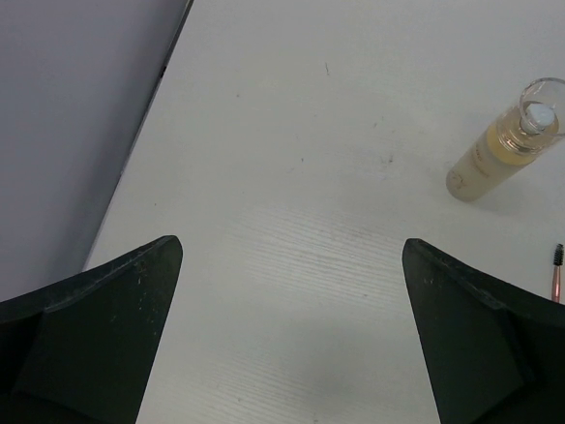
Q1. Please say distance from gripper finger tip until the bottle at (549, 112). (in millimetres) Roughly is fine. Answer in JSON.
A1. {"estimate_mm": 202}

